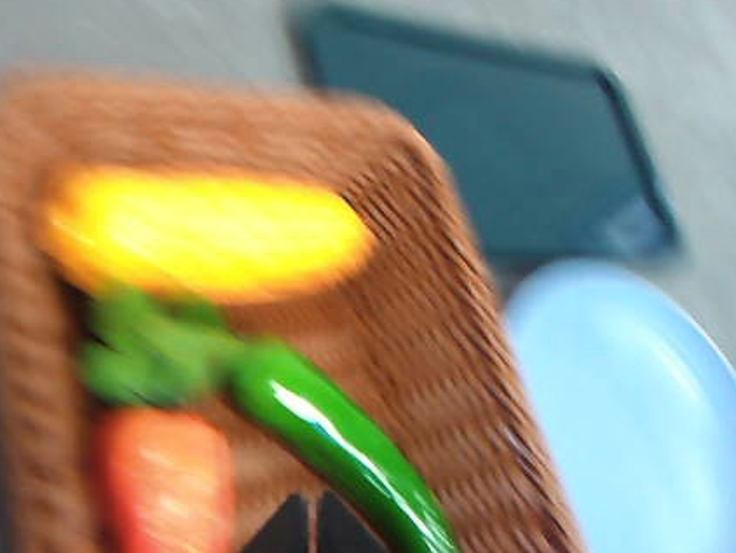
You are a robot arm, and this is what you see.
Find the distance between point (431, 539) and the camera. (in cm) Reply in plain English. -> In camera coordinates, point (431, 539) has a depth of 29.7 cm.
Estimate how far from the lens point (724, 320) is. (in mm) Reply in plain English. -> Point (724, 320) appears at a camera distance of 550 mm.
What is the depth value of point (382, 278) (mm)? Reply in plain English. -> Point (382, 278) is at a depth of 356 mm.
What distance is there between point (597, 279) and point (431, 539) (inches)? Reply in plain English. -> The actual distance between point (597, 279) and point (431, 539) is close to 8.4 in.
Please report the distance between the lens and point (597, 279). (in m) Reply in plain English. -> Point (597, 279) has a depth from the camera of 0.454 m.
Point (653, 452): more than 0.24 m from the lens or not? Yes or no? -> Yes.
